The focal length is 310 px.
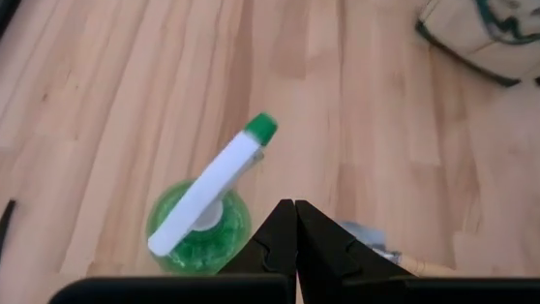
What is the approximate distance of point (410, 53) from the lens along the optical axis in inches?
17.80

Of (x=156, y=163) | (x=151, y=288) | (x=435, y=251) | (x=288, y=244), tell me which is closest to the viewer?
(x=151, y=288)

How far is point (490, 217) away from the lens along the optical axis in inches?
14.70

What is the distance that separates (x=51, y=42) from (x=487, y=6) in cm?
49.5

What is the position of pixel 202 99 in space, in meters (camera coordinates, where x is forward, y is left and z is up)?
(0.358, 0.076, 0.060)

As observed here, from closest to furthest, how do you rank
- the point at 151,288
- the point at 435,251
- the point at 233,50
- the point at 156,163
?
the point at 151,288, the point at 156,163, the point at 435,251, the point at 233,50

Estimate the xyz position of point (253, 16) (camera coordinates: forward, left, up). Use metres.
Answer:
(0.419, 0.022, 0.178)

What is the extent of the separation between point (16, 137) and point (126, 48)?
0.147 m

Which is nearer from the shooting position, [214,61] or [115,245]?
[115,245]

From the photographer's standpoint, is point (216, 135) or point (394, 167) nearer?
point (216, 135)

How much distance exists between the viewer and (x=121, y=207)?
29.5 cm

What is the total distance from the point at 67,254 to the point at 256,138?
8.81 inches

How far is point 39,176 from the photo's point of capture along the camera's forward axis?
29.1 centimetres

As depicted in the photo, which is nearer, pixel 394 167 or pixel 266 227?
pixel 266 227

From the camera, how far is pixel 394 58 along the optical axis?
0.441 m

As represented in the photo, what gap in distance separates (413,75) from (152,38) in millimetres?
346

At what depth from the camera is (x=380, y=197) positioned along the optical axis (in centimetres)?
35.5

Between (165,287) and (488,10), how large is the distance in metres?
0.460

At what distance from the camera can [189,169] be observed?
323mm

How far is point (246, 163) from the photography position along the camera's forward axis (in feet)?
0.550

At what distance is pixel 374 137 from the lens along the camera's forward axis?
38.4cm

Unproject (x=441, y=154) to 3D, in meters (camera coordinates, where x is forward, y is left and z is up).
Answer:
(0.395, -0.217, -0.003)

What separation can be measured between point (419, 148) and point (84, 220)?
0.380 m
